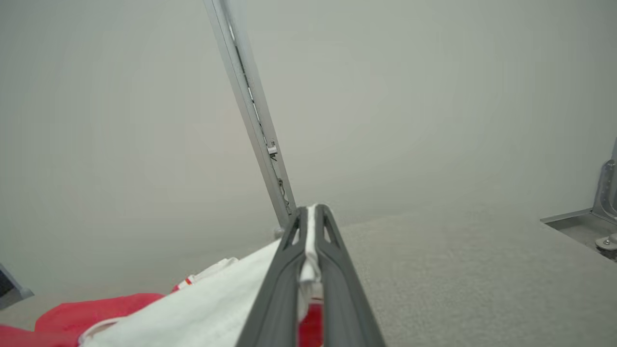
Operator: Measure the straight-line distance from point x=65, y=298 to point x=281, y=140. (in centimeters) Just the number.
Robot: 55.1
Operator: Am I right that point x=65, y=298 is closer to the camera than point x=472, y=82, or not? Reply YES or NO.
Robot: YES
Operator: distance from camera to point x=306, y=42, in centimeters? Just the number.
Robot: 57.0
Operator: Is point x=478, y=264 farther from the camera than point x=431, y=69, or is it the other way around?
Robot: point x=431, y=69
